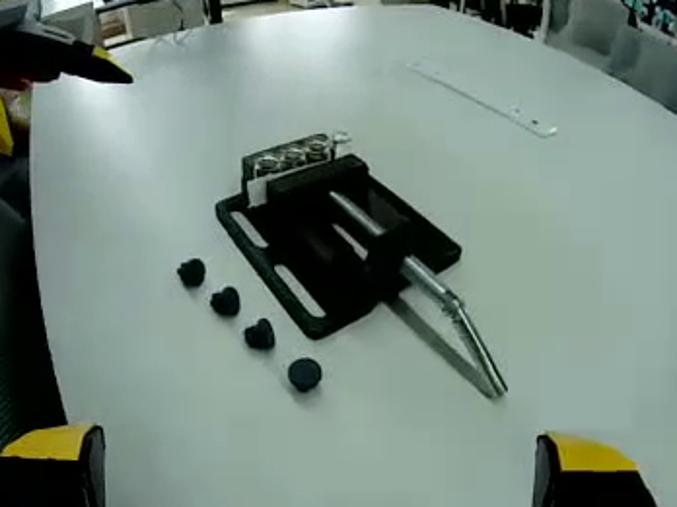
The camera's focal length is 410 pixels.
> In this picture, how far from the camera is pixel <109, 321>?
Pixel <109, 321> sits about 24.4 centimetres away.
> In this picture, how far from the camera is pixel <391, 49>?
Pixel <391, 49> sits about 70.5 centimetres away.
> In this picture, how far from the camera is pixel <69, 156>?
Pixel <69, 156> sits about 39.2 centimetres away.
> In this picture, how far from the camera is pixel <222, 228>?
Pixel <222, 228> sits about 31.8 centimetres away.
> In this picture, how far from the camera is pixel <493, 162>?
Pixel <493, 162> sits about 42.0 centimetres away.
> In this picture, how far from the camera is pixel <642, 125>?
Pixel <642, 125> sits about 59.2 centimetres away.
